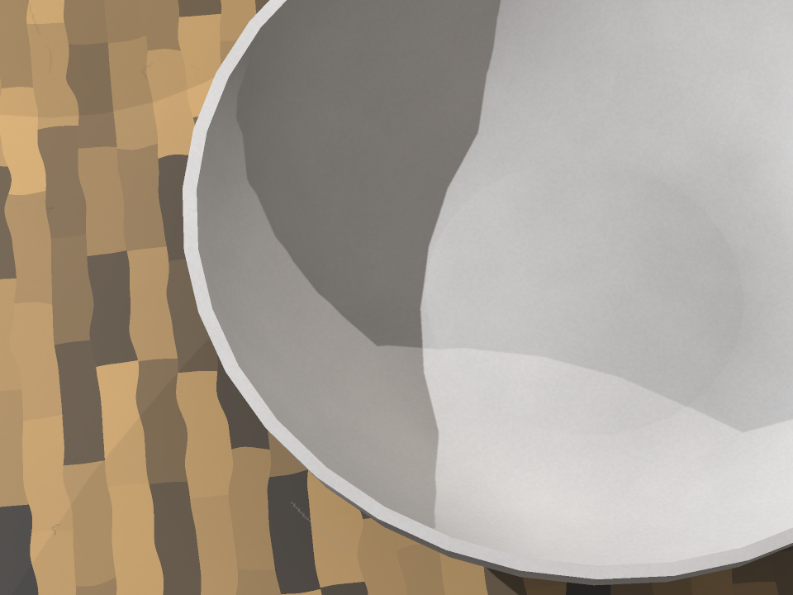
**Question:** The spot at pixel <479, 487> is less than 50 inches from camera, true? Reply YES or NO.
**Answer:** YES.

**Question:** The spot at pixel <694, 375> is less than 10 inches from camera, true? Reply YES or NO.
**Answer:** NO.

**Question:** The spot at pixel <291, 387> is less than 16 inches from camera, true? Reply YES or NO.
**Answer:** NO.

**Question:** The spot at pixel <523, 384> is less than 34 inches from camera, true? Reply YES or NO.
**Answer:** YES.

**Question:** The spot at pixel <529, 279> is less than 37 inches from camera, true? Reply YES or NO.
**Answer:** YES.

**Question:** The spot at pixel <709, 454> is less than 63 inches from camera, true? Reply YES or NO.
**Answer:** YES.

